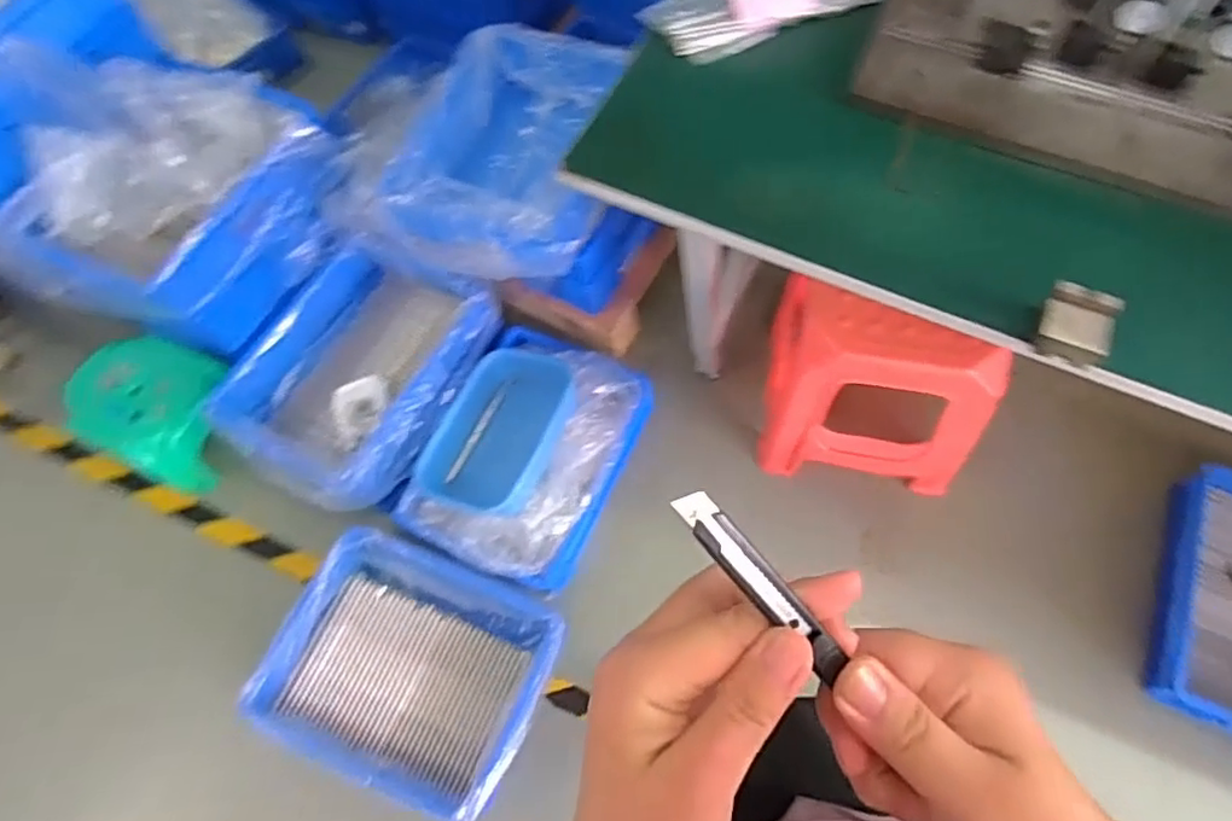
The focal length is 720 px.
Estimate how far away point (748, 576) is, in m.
0.212
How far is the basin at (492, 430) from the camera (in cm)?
127.9
